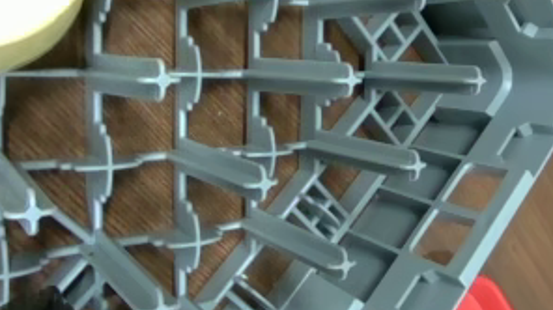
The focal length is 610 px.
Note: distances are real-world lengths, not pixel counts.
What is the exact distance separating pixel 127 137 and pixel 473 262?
0.167 meters

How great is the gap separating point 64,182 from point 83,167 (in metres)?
0.012

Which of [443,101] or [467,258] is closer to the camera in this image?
[467,258]

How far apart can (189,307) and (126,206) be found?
0.175ft

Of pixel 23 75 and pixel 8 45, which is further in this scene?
pixel 23 75

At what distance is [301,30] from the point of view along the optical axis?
1.054ft

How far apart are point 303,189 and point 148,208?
0.079 m

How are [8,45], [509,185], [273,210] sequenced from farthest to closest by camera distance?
1. [273,210]
2. [509,185]
3. [8,45]

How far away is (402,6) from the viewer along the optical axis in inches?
10.39

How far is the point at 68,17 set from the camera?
16.7cm

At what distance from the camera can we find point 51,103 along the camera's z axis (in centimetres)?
26.6

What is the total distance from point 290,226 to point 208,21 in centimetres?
10.6

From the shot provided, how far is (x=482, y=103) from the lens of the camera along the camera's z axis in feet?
1.097

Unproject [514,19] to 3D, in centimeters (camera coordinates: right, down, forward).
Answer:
(12.5, -7.1, 30.0)

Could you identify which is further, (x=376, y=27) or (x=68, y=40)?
(x=376, y=27)

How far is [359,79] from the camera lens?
13.12 inches

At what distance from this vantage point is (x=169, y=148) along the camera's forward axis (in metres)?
0.293

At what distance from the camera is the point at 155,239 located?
0.286 metres

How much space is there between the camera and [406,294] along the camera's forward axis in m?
0.283

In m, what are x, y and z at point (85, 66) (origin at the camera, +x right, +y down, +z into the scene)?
(-0.079, -0.038, 0.267)

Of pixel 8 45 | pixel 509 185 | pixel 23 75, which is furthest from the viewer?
pixel 509 185

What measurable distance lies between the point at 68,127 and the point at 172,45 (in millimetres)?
59

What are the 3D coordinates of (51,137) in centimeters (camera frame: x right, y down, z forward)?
(-9.2, -0.8, 26.8)
